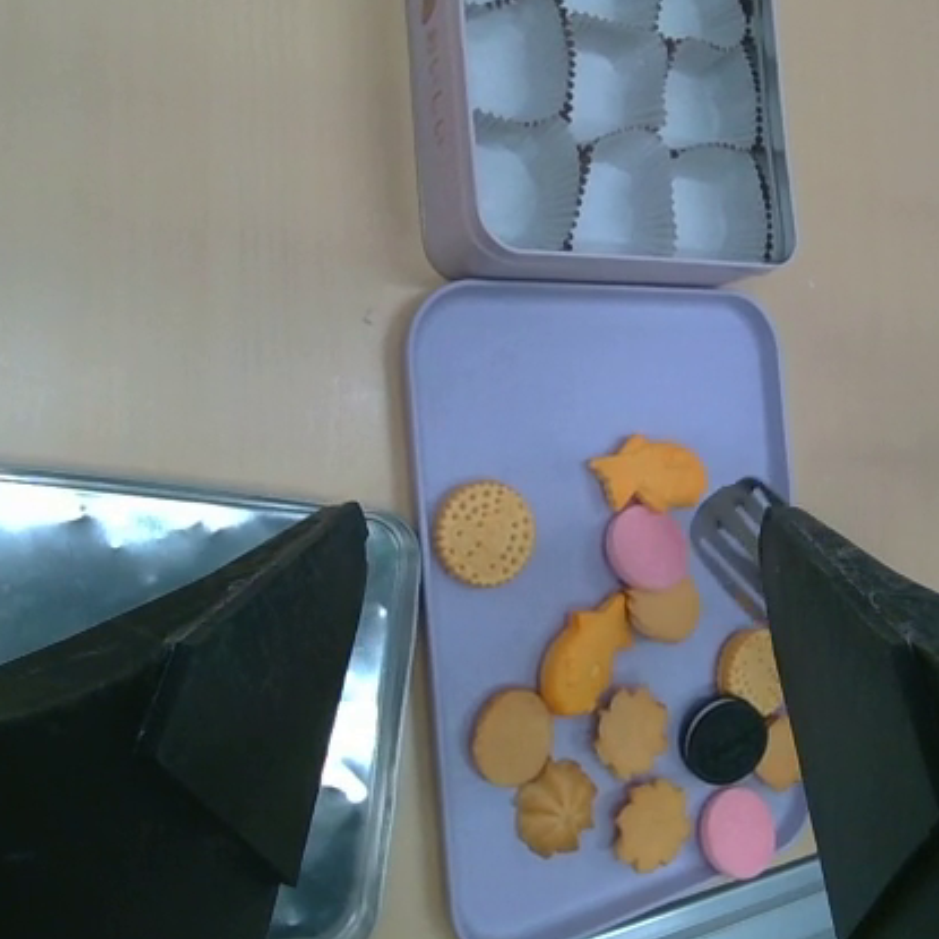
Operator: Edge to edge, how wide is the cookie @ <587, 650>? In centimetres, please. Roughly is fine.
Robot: That'd be about 3 centimetres.
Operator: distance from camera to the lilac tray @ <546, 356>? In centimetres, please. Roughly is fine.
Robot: 44 centimetres, roughly.
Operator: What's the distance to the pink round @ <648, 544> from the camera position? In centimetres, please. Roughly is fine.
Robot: Close to 45 centimetres.
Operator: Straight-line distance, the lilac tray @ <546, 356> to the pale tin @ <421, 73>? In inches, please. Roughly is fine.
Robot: Roughly 6 inches.
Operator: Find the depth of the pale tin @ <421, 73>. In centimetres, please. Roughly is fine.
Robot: The pale tin @ <421, 73> sits about 40 centimetres away.
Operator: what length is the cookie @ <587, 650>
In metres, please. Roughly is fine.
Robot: Approximately 0.06 metres.
